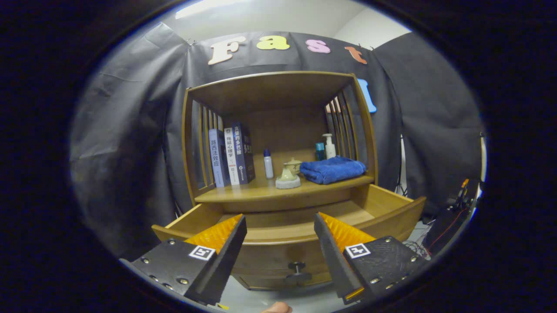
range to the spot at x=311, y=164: 0.460 meters
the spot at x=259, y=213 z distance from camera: 0.479 meters
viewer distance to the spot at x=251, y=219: 0.427 meters
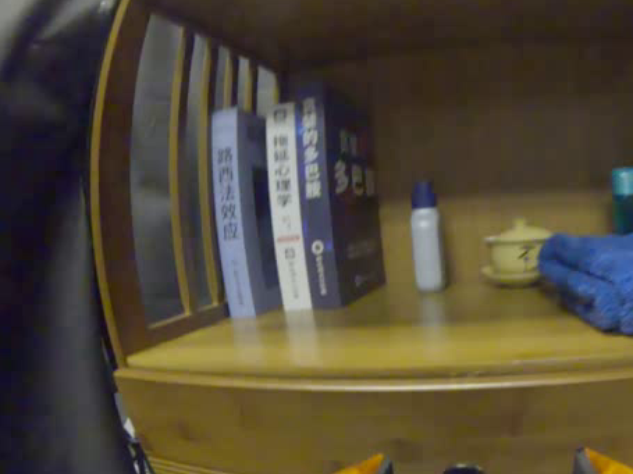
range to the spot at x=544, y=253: 0.369 meters
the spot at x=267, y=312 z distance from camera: 0.493 meters
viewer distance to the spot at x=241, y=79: 0.572 meters
